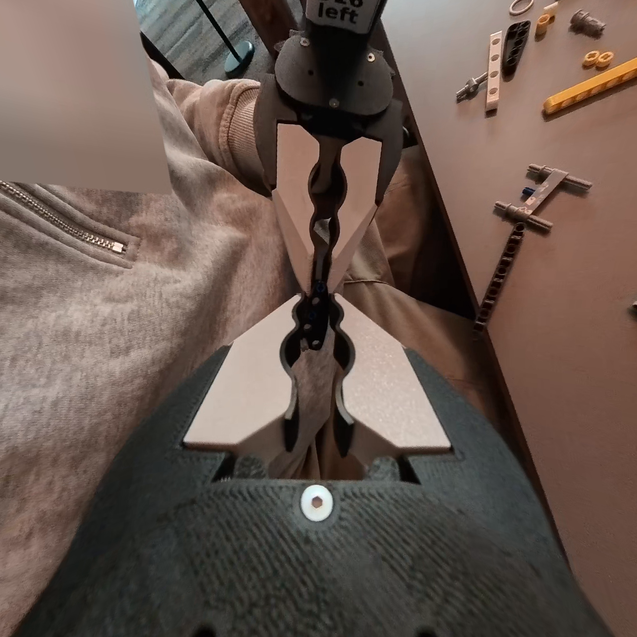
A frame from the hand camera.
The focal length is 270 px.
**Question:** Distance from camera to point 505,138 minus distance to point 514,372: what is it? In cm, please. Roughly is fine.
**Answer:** 3 cm

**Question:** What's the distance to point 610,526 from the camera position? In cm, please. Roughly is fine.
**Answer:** 14 cm

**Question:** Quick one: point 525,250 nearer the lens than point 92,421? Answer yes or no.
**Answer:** no

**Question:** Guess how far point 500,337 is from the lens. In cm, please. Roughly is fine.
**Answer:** 18 cm

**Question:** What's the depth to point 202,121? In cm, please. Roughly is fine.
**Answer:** 27 cm

